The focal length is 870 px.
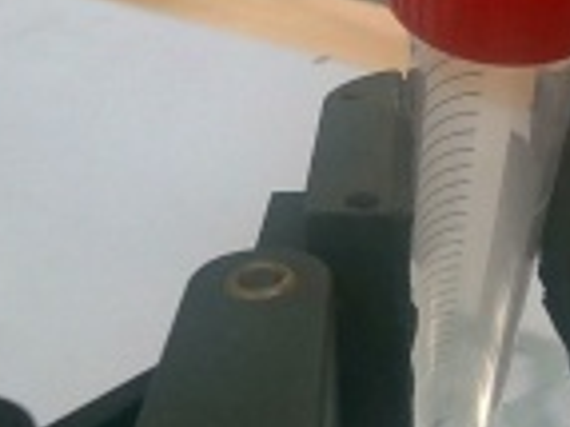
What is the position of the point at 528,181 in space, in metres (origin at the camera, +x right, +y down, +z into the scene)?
(0.023, -0.003, 0.081)

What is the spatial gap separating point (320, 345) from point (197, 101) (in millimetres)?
363

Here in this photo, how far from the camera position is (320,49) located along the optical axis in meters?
0.488

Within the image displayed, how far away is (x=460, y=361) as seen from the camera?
0.342 ft

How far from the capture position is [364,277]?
3.03 inches

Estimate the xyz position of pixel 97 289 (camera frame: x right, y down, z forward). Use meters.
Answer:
(-0.067, 0.027, 0.333)

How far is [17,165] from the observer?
1.274 ft

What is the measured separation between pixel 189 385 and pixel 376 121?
3.7 centimetres

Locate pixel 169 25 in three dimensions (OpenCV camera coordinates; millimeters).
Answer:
(-60, -101, 473)

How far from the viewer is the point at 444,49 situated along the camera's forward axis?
67 millimetres

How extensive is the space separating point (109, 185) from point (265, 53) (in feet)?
0.391

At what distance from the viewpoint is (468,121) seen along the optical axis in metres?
0.074

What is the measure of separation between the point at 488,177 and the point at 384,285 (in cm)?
1.4

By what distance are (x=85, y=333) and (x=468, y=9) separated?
10.84 inches

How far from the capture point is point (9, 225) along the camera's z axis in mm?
360

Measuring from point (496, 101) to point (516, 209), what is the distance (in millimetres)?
16

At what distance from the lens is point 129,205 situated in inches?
14.47

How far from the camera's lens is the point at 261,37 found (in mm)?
499
